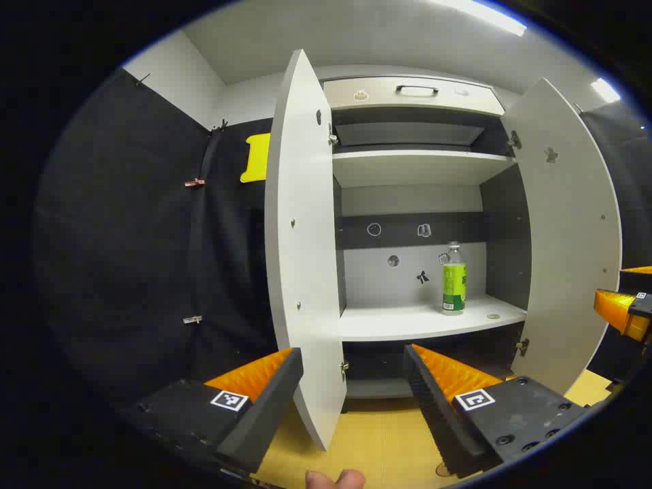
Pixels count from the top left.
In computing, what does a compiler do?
Translates source code into lower-level code
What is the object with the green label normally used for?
Holding a drink
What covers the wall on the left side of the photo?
Black fabric or sheeting
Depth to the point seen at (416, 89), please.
40.3cm from the camera.
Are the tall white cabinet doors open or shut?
Open
